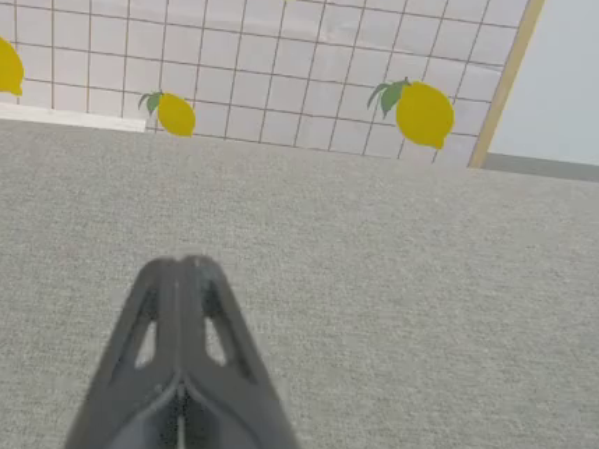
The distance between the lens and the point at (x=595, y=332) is 0.31 metres.
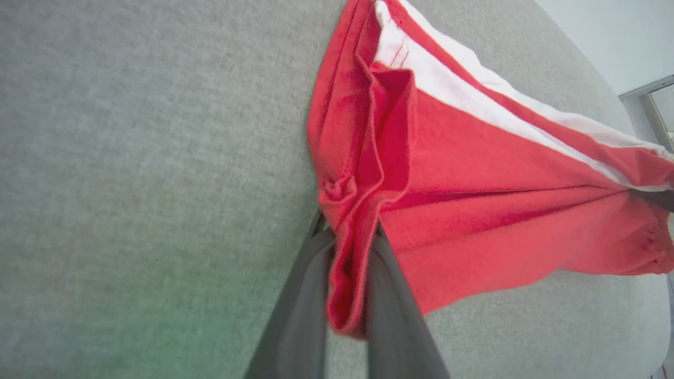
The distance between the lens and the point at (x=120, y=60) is 0.09 metres.
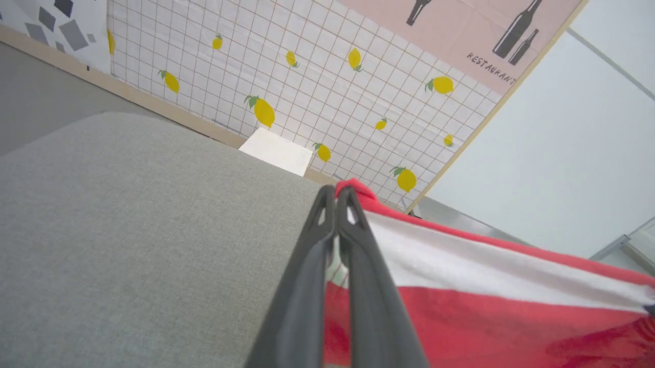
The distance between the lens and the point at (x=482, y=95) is 0.72 metres.
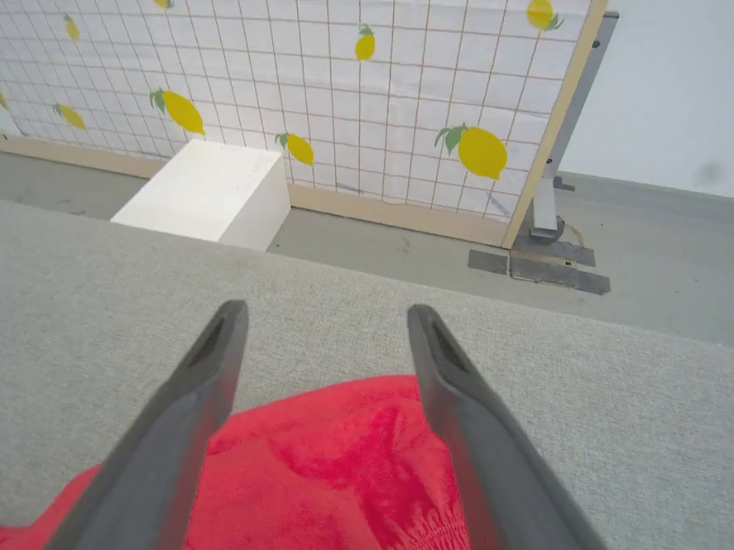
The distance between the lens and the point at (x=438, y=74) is 0.57 metres.
